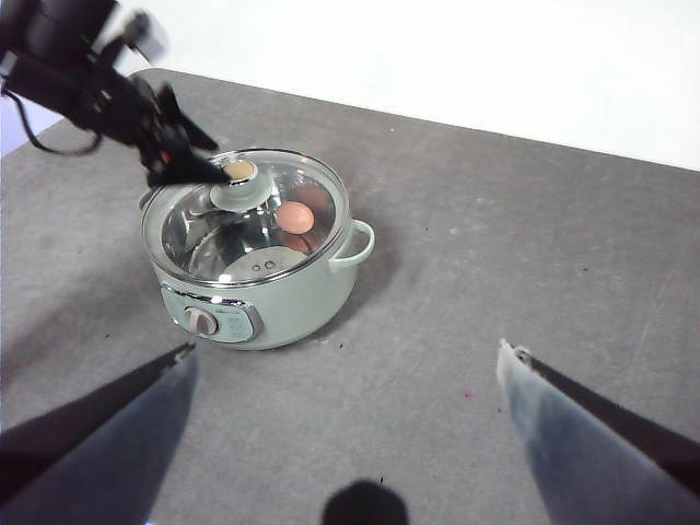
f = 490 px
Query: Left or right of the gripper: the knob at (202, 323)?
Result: left
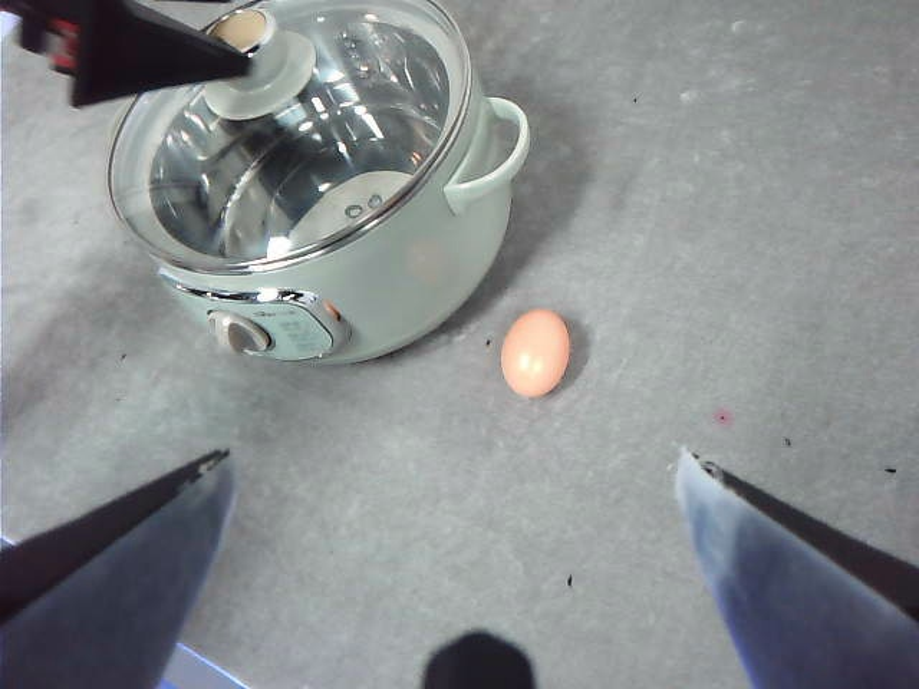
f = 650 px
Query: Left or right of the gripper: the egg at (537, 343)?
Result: right
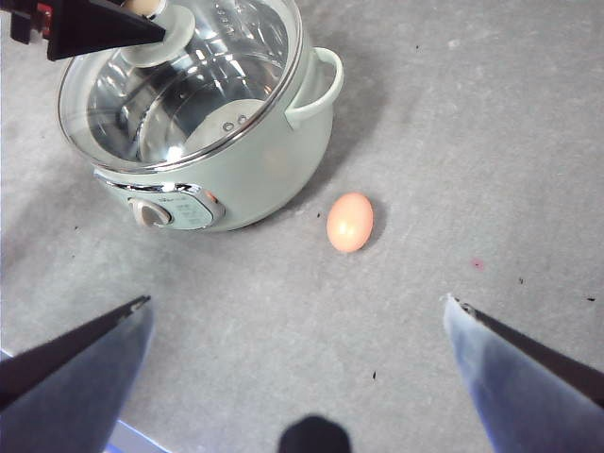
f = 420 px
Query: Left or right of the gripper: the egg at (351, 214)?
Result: right
